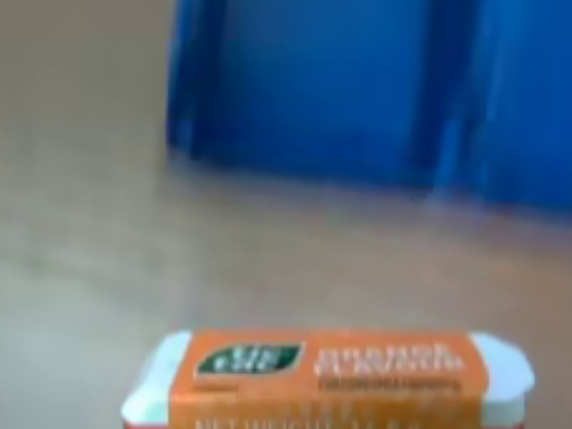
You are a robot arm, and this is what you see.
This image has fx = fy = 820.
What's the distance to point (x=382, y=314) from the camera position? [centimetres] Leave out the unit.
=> 30.3
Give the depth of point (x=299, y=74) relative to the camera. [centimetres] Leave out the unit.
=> 30.2
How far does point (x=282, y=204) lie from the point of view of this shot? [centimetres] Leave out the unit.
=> 30.4
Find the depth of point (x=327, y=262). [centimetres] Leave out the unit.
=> 30.3
